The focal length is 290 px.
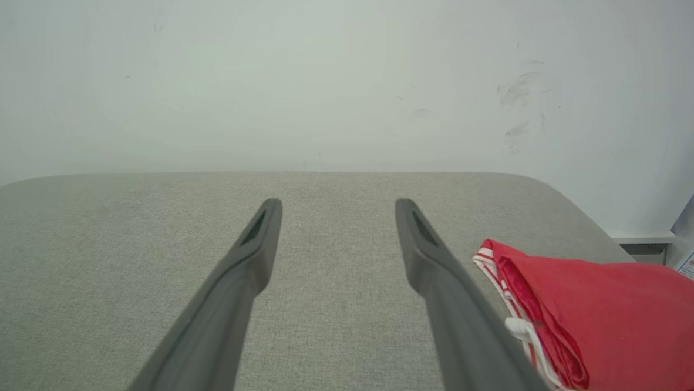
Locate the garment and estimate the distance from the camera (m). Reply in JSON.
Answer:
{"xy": [601, 310], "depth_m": 0.237}

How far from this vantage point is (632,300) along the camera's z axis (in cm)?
24.9

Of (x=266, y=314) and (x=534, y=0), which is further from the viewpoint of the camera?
(x=534, y=0)

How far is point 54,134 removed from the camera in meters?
0.695

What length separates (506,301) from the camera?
0.284 metres

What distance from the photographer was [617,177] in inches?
27.41

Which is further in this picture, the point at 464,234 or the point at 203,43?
the point at 203,43

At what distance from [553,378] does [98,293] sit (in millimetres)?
426

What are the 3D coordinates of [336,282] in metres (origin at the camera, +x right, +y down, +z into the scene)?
(-0.011, 0.090, 0.299)

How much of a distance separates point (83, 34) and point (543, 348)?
3.043ft

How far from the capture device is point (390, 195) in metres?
0.452

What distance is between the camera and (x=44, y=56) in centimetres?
59.4

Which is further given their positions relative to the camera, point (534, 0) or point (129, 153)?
point (129, 153)

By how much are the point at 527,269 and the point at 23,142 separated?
115.7cm

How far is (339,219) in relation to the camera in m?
0.391

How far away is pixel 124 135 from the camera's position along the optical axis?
2.261 ft

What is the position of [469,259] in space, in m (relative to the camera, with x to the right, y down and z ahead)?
(0.138, 0.072, 0.330)

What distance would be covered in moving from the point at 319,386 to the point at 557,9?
2.339 ft
